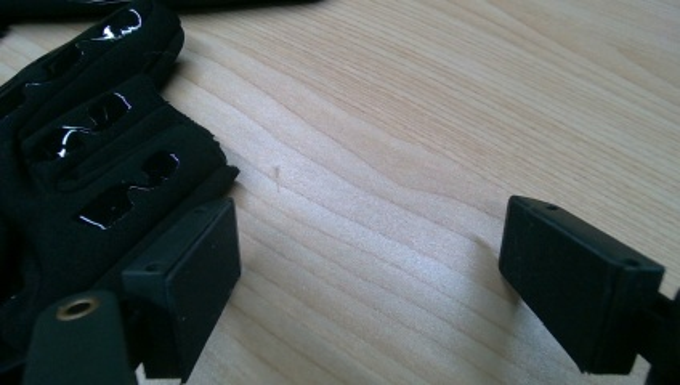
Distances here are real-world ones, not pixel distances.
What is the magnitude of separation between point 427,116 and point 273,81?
63 millimetres

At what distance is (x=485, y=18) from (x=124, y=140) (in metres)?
0.158

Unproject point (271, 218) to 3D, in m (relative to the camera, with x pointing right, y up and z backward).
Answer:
(-0.021, -0.009, -0.111)

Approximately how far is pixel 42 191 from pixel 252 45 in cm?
9.5

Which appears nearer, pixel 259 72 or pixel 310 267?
pixel 310 267

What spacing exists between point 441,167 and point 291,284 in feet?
0.208

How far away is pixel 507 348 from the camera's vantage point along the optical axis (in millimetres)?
91

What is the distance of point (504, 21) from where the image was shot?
160 millimetres

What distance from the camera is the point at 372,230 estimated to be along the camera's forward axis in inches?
4.26

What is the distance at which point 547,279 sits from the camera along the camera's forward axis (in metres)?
0.072

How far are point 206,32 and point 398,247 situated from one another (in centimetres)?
12.8

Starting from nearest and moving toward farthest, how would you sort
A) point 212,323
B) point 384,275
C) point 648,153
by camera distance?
point 212,323, point 384,275, point 648,153

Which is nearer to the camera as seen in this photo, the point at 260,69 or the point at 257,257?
the point at 257,257

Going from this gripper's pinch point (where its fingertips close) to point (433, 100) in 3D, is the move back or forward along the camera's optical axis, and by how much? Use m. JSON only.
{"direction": "forward", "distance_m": 0.023}

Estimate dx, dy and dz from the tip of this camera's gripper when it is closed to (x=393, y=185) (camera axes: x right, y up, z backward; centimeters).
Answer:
(0.9, 0.9, -0.4)

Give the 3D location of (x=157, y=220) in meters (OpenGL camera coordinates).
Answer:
(-0.051, -0.008, -0.097)

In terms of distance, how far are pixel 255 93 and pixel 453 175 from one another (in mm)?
81

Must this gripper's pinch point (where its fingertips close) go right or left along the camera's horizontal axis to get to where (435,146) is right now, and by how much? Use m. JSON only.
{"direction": "right", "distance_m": 0.025}

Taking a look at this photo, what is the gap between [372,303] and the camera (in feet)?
0.319

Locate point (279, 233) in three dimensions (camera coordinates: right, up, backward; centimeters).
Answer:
(-1.8, -1.3, -10.8)

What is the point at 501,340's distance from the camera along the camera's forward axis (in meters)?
0.092

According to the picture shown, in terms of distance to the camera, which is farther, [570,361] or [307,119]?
[307,119]

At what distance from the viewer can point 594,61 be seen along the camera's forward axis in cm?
14.7

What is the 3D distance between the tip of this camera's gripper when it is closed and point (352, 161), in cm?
2.0

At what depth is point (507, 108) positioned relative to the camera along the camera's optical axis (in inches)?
5.26

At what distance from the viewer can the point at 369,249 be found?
0.345 feet

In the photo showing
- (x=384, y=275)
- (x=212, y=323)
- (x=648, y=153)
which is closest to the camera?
(x=212, y=323)
